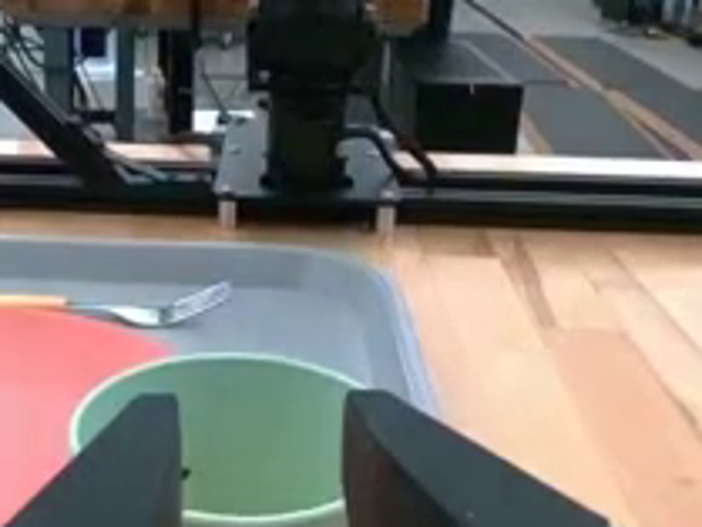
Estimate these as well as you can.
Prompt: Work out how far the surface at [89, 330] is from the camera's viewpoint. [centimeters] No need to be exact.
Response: About 53 centimeters.

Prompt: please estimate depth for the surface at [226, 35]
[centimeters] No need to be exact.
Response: Roughly 187 centimeters from the viewpoint.

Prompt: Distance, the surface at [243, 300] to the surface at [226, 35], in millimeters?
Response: Looks like 1323 millimeters.

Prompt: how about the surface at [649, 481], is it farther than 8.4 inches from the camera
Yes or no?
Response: Yes.

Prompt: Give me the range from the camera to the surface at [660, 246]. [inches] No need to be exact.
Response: Around 29 inches.

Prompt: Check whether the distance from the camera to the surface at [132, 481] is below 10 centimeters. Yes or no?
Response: Yes.

